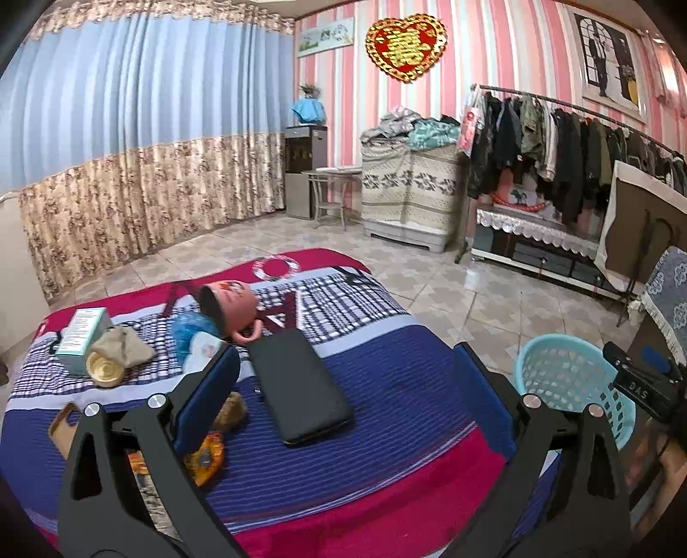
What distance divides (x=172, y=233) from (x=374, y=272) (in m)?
1.860

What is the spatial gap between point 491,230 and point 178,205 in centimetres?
264.0

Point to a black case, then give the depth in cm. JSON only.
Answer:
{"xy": [300, 386], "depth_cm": 25.7}

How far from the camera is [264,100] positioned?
231.8 centimetres

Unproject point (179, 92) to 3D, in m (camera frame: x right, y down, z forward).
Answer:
(-1.452, -1.601, 1.594)

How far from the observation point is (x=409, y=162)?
1.793 m

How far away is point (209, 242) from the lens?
215.7 centimetres

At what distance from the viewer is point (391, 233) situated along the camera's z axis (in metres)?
2.104

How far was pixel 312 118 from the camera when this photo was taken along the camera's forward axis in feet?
7.935

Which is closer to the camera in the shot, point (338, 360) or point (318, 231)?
point (338, 360)

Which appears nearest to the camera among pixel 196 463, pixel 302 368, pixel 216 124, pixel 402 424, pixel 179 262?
pixel 196 463

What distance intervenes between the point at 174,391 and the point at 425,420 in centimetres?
23.8

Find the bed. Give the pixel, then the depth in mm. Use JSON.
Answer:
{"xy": [386, 429], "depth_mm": 224}

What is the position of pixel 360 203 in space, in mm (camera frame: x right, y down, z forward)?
(162, -678, 2539)

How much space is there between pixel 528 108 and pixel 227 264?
2.305m

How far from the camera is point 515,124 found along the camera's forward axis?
125.8 cm

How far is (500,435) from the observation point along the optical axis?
0.200 feet

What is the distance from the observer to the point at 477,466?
0.568 feet

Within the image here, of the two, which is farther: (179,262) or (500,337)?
(179,262)
